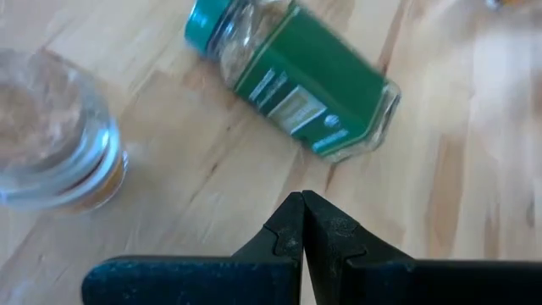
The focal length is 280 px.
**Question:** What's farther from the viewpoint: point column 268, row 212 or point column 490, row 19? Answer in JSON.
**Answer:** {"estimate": "point column 490, row 19"}

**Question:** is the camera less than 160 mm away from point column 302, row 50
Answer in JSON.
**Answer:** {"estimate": true}

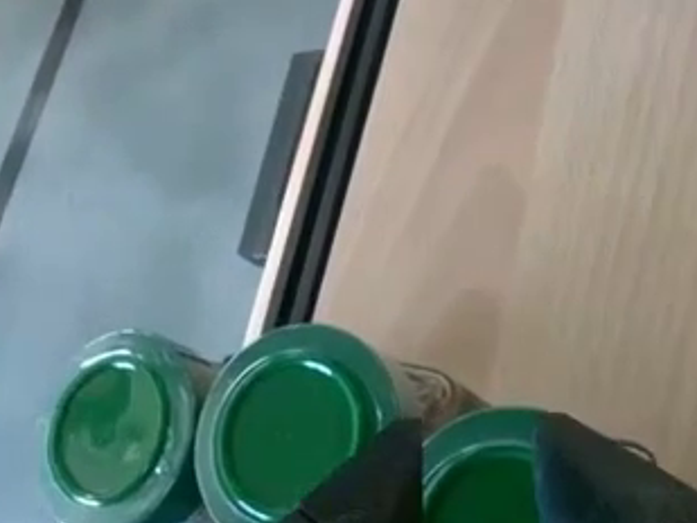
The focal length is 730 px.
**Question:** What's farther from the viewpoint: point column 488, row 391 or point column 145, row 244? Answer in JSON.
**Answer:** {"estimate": "point column 145, row 244"}

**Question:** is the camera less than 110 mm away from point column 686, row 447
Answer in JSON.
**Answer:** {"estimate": false}

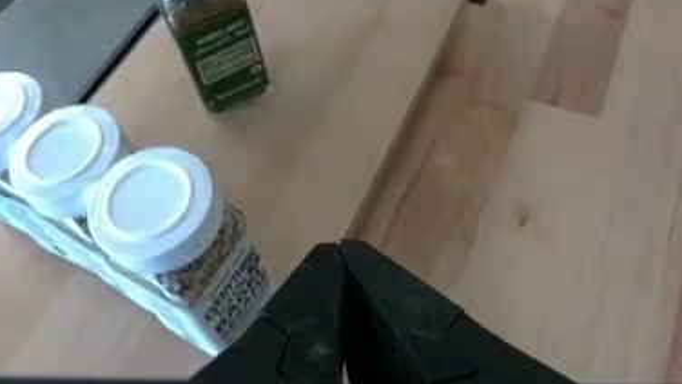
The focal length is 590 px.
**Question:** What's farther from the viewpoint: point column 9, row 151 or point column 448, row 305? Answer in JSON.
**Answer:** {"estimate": "point column 9, row 151"}

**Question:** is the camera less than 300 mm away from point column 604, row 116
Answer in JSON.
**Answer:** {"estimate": false}

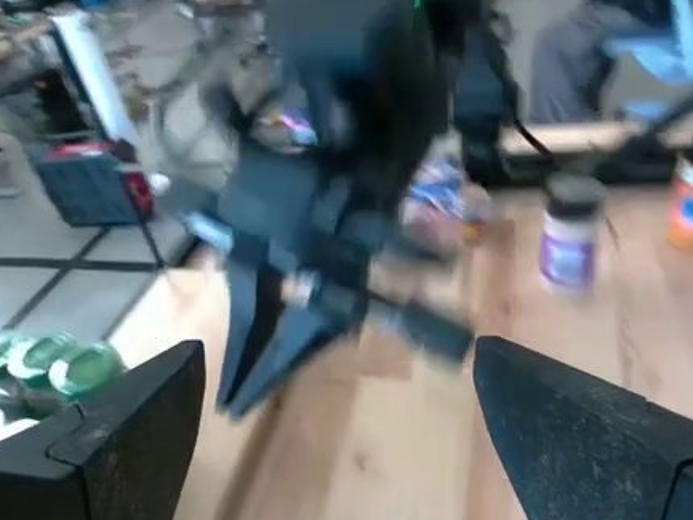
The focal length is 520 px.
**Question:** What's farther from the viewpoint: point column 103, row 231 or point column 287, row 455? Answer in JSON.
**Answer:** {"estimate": "point column 103, row 231"}

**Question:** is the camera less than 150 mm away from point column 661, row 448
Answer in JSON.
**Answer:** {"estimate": true}

